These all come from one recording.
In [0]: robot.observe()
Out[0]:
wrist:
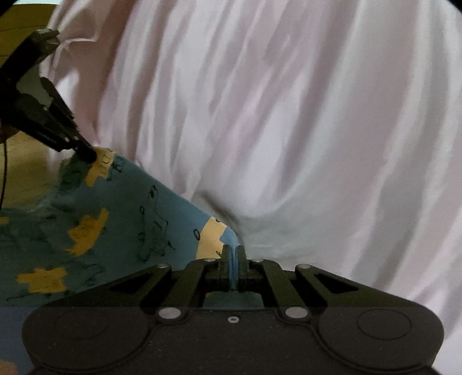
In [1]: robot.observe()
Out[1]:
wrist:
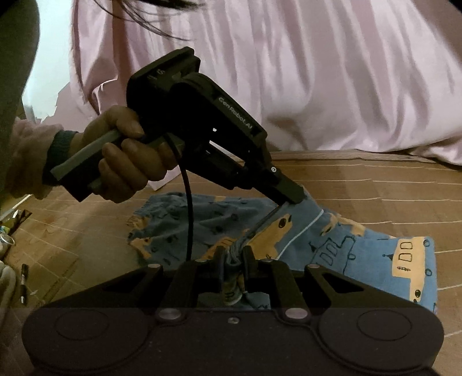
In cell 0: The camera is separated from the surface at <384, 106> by 177 millimetres.
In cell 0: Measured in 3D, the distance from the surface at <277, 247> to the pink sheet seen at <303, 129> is 175 millimetres.
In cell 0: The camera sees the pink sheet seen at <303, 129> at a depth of 235 millimetres.
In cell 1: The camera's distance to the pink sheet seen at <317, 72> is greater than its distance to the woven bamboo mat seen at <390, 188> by 56 millimetres.
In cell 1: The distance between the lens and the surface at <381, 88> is 349 millimetres.
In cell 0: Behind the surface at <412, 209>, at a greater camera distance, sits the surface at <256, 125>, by 84 millimetres.
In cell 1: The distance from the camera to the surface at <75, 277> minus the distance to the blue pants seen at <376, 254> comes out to 74 millimetres.
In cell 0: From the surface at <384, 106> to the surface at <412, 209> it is 126 millimetres.
